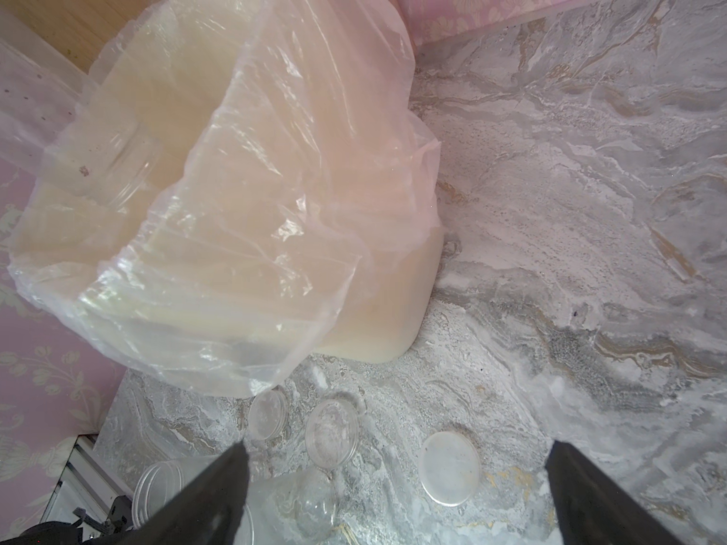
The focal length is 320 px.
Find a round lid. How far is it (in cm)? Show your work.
Location: (450, 463)
Edges: (419, 469), (479, 469)
Size in the image = 479 - 419 = 60 px
Actual size ≈ 5.7 cm
Depth = focal length × actual size / size in the image = 320 × 5.7 / 60 = 30.4 cm
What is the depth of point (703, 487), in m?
0.22
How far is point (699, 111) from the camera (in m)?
0.29
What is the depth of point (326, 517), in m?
0.33
